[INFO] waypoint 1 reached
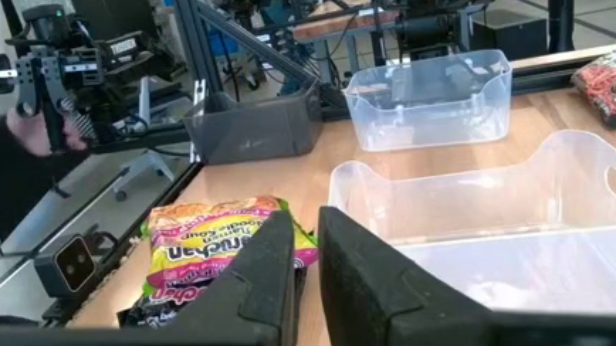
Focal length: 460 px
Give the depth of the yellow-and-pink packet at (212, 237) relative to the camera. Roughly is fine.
about 355mm
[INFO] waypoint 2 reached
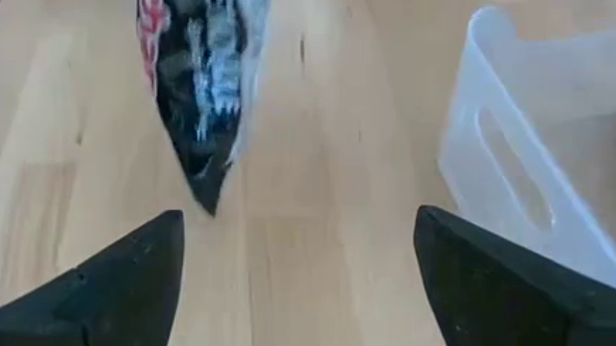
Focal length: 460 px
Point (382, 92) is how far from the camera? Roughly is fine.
about 293mm
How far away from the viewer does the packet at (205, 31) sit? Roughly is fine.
about 161mm
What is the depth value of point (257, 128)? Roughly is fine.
about 271mm
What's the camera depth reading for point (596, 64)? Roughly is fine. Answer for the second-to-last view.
about 631mm
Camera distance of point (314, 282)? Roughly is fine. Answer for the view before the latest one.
about 400mm
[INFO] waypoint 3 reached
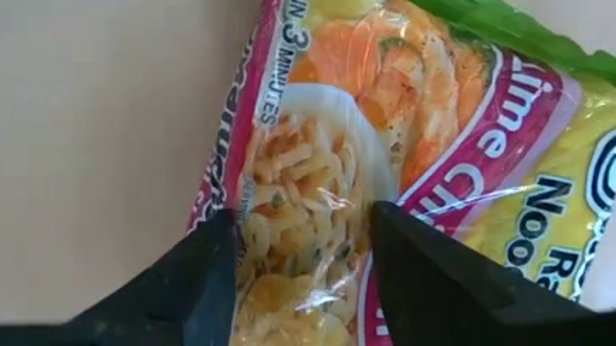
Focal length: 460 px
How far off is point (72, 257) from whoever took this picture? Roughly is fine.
about 115mm
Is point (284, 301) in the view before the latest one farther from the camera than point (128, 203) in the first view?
no
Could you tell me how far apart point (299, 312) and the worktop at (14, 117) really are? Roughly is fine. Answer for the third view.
about 81mm
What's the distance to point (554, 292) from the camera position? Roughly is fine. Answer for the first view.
about 296mm
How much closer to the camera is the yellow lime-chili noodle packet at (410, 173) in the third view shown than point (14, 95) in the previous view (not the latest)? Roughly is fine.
169mm
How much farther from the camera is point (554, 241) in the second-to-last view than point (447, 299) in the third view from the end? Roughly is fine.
111mm
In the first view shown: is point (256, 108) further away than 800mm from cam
no
